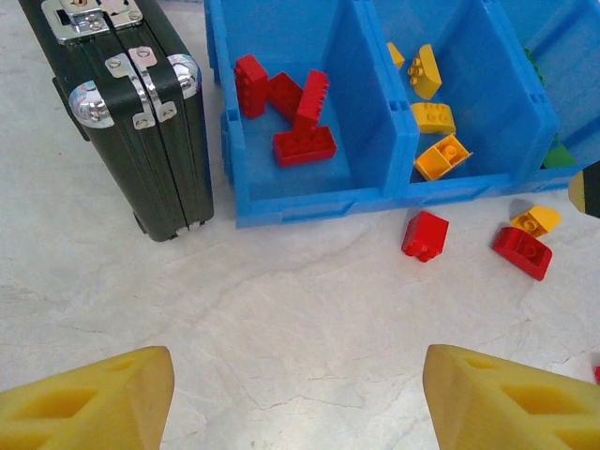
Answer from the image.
Depth reading at the black case @ (x=142, y=123)? -> Around 189mm.
What distance is pixel (x=539, y=156) from the camera at? -> Somewhere near 372mm.
Let me know the depth of the blue bin @ (x=309, y=204). -> Somewhere near 342mm.
distance from camera to pixel (x=288, y=35)? -> About 422mm from the camera.
